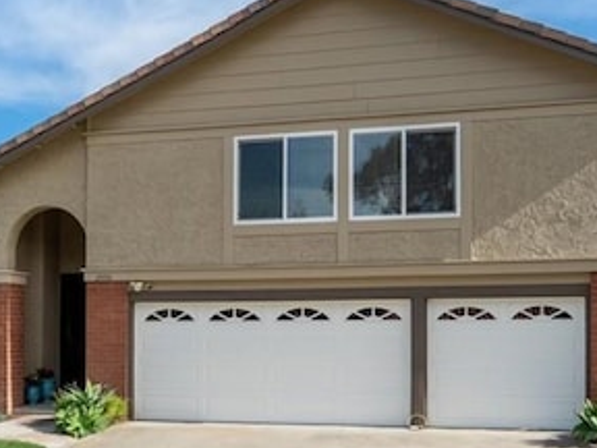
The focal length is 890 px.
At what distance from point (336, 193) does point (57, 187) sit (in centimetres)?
516

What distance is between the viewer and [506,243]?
14.0 meters

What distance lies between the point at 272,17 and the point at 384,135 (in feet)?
8.97

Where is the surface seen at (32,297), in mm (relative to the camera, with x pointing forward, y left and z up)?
(17272, 5235, -1440)

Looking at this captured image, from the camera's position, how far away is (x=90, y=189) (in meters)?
15.7

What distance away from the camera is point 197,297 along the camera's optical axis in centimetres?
1527

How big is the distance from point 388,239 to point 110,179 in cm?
500

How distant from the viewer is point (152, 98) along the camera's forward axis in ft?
50.9

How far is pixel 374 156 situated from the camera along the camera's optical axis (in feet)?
48.0

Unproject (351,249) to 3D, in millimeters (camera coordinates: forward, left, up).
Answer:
(14550, -848, -421)

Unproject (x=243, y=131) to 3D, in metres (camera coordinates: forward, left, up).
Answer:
(15.09, 0.93, 1.55)

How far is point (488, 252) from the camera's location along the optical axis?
14038mm

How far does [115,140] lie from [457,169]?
5917 mm

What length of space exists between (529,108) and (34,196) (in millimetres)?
8713

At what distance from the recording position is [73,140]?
52.5 ft

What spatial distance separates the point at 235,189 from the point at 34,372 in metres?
5.73

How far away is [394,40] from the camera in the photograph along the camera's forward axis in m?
14.7

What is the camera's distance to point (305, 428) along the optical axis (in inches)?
565
